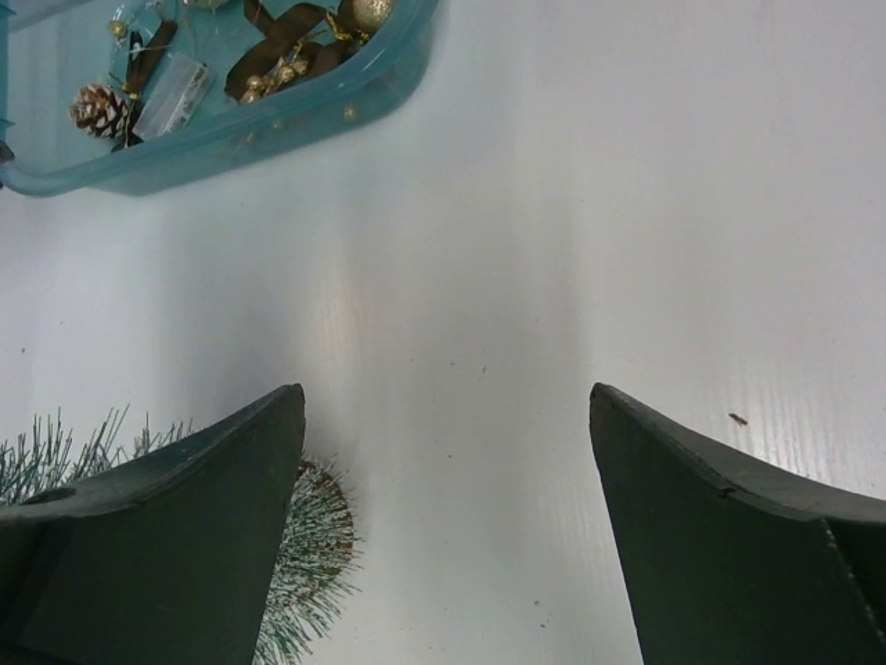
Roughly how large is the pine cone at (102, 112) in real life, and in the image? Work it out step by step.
Physical size ≈ 4.6 cm
Endpoints: (74, 98), (125, 124)
Size in the image = √((125 − 74)² + (124 − 98)²) = 57 px
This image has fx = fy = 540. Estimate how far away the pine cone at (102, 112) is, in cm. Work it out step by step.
Depth = focal length × physical size / size in the image = 540 × 4.6 / 57 = 43.6 cm
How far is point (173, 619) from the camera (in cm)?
8.0
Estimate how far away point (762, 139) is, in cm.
31.2
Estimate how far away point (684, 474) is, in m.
0.087
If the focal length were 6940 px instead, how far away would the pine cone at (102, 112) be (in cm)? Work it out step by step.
Depth = focal length × physical size / size in the image = 6940 × 4.6 / 57 = 560.1 cm
